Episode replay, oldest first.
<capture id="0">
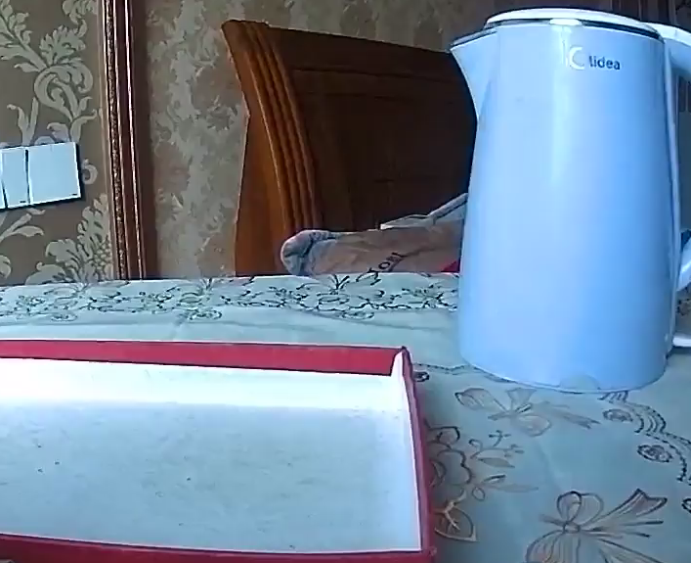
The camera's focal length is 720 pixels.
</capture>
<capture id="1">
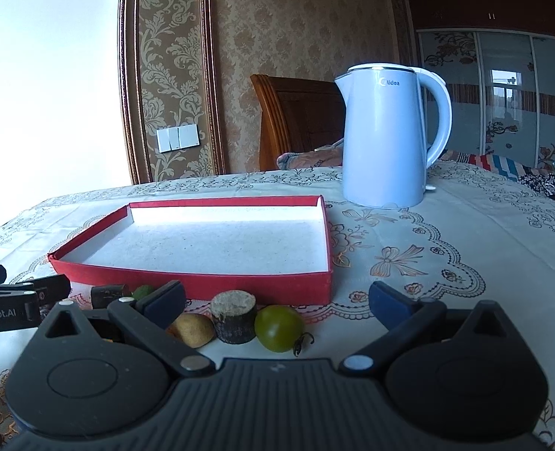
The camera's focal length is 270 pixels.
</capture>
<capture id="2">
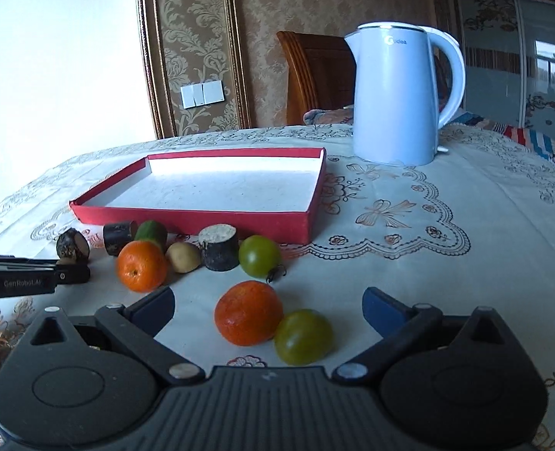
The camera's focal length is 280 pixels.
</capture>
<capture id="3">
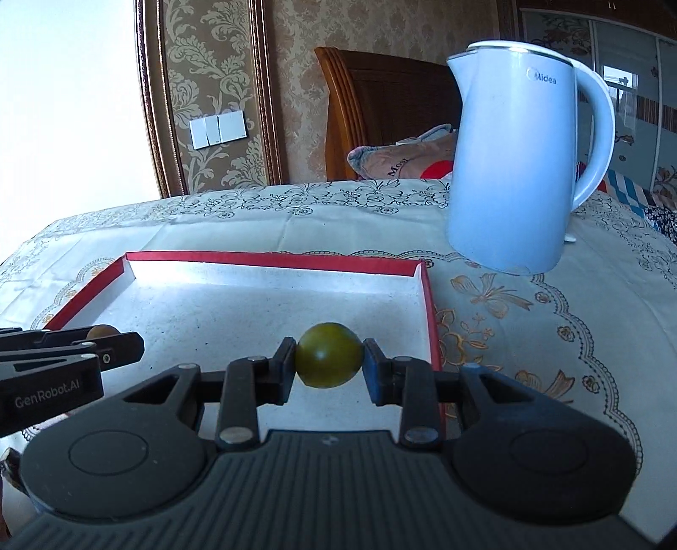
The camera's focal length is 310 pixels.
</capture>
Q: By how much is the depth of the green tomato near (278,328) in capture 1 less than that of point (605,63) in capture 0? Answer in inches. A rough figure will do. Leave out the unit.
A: 9
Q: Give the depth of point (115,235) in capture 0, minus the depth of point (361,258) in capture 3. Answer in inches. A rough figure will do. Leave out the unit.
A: 35
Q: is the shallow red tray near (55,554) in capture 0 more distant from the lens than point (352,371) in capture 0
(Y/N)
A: N
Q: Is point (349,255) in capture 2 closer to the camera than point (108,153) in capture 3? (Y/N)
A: Y
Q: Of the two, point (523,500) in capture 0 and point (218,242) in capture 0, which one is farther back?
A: point (218,242) in capture 0
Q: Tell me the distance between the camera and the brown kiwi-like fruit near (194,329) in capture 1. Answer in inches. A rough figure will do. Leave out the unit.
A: 7
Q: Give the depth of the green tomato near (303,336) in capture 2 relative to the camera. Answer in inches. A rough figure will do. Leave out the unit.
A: 6
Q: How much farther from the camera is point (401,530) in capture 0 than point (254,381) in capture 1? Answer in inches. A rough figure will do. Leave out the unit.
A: 9
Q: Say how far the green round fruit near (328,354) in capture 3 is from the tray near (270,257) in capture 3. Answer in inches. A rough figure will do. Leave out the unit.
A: 7
